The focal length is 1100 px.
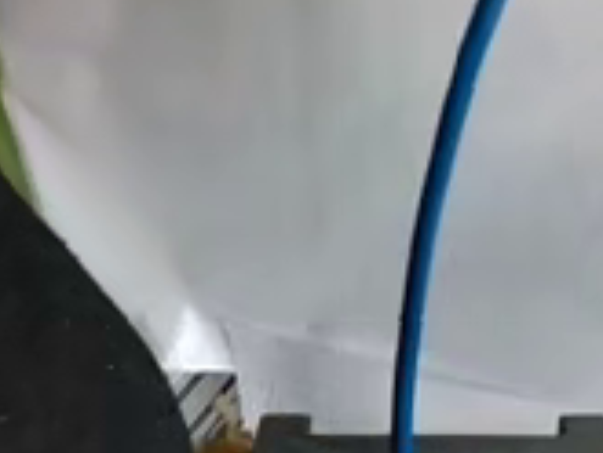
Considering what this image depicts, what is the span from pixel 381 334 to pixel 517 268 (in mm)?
99

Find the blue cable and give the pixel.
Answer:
(433, 221)

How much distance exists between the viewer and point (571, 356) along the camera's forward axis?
533 millimetres

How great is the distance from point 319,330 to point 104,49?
186mm

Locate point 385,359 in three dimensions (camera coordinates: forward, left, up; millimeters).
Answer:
(602, -46, -73)

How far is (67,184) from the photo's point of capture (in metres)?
0.61

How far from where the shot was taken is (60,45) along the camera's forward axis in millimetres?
569

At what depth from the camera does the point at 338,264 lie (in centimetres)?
58.3

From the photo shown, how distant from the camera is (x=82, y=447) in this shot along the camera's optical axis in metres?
0.57

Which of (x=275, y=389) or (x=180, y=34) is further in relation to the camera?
(x=275, y=389)

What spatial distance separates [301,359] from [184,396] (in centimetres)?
8.7

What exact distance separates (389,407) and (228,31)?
22.9 cm

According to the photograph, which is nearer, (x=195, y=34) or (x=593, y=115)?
(x=593, y=115)

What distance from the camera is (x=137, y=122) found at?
57.5 centimetres

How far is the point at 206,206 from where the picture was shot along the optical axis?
594 millimetres

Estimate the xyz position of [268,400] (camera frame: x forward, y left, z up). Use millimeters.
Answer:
(664, 20, -105)

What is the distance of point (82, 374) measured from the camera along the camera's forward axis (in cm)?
58.1

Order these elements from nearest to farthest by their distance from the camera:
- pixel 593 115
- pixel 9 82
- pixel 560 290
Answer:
pixel 593 115 → pixel 560 290 → pixel 9 82
